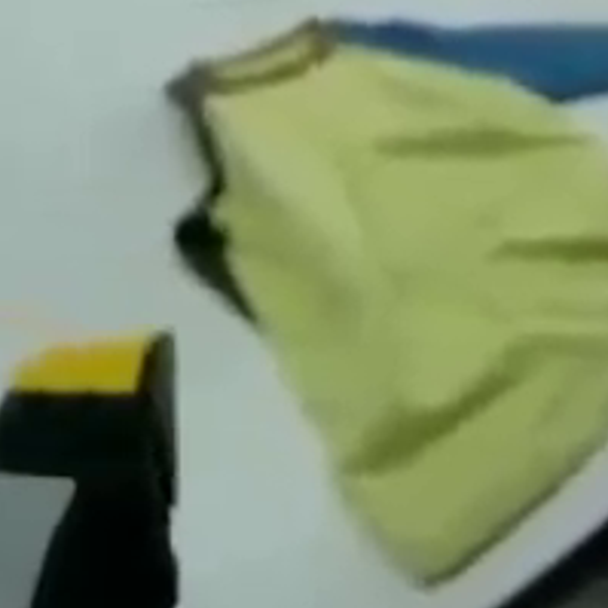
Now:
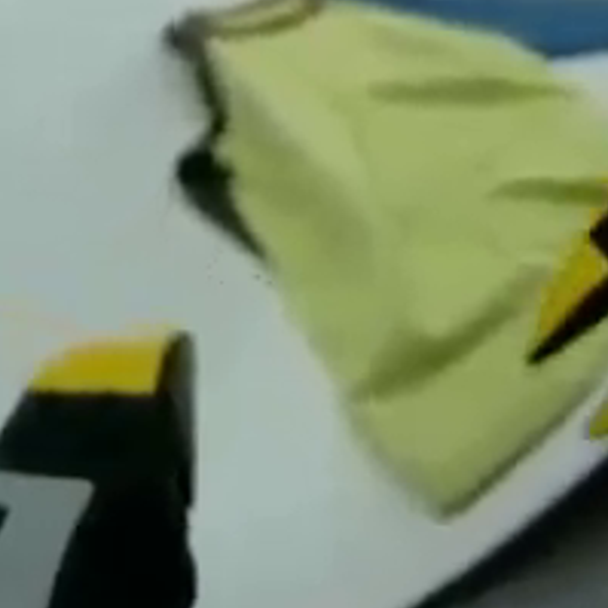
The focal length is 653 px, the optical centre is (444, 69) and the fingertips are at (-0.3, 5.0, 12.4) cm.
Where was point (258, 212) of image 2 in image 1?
[253, 276]
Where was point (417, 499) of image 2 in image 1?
[403, 573]
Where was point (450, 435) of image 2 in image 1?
[440, 507]
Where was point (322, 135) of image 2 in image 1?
[320, 196]
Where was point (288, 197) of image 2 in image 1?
[285, 256]
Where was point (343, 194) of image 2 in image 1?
[340, 257]
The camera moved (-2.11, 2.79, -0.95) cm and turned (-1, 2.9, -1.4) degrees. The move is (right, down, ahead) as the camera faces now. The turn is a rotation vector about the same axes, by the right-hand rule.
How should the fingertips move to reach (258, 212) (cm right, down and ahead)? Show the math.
In image 1: (253, 276)
Lens distortion: too large to triangulate
Depth by eye: about 34.8 cm
Right of the camera: about -10.4 cm
Down from the camera: about 8.0 cm
Offset = (right, down, depth) - fingertips = (-10.4, 8.0, 34.8) - (-0.3, 5.0, 12.4) = (-10.1, 3.0, 22.4) cm
Between the fingers? no
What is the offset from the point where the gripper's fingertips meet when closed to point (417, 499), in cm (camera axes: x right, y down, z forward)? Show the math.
In image 1: (403, 573)
Lens distortion: too large to triangulate
Depth by eye: about 22.5 cm
Right of the camera: about -1.1 cm
Down from the camera: about 17.7 cm
Offset = (right, down, depth) - fingertips = (-1.1, 17.7, 22.5) - (-0.3, 5.0, 12.4) = (-0.8, 12.7, 10.1) cm
Between the fingers? no
